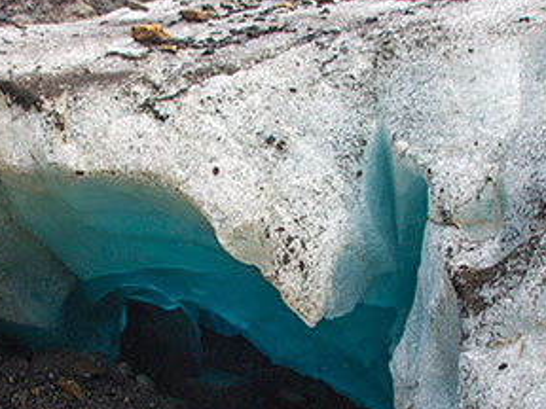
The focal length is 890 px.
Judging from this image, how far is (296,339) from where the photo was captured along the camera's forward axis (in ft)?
16.3

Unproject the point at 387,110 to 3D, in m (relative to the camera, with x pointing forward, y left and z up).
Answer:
(3.70, -0.46, 0.38)

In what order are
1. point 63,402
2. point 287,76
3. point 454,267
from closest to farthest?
point 454,267, point 287,76, point 63,402

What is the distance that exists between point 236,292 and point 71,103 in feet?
5.02

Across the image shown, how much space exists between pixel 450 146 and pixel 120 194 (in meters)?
1.36

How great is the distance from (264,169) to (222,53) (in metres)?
0.70

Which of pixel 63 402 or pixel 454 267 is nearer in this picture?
pixel 454 267

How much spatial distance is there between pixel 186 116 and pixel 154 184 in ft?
1.00

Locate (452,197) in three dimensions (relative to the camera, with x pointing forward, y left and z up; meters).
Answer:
(3.28, -0.65, 0.02)

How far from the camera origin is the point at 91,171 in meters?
3.58

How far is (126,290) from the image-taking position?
208 inches

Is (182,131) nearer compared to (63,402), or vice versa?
(182,131)

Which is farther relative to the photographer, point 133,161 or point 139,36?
point 139,36

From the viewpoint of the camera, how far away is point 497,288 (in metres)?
2.94

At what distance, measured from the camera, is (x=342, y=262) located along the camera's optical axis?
3.52m

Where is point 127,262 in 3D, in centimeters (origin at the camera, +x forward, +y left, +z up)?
(445, 73, -29)

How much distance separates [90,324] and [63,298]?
478 millimetres

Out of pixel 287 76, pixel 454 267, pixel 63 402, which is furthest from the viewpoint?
pixel 63 402

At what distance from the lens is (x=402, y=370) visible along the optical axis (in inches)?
136

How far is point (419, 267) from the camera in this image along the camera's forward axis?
3.58 meters

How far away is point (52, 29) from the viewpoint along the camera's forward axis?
15.1ft

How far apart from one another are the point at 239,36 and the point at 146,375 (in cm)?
226

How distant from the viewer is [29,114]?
3617mm
